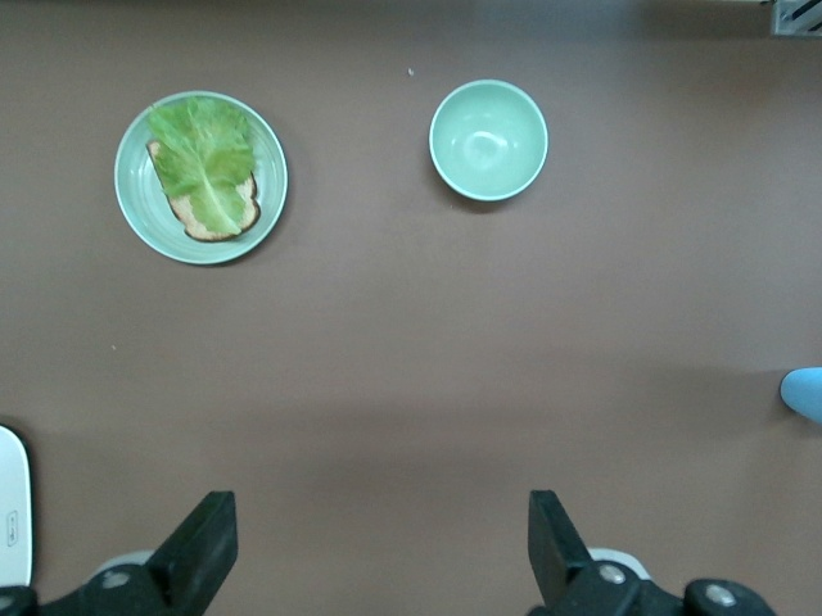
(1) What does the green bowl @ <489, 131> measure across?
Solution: roughly 5.3in
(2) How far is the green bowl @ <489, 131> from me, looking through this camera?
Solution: roughly 23.4in
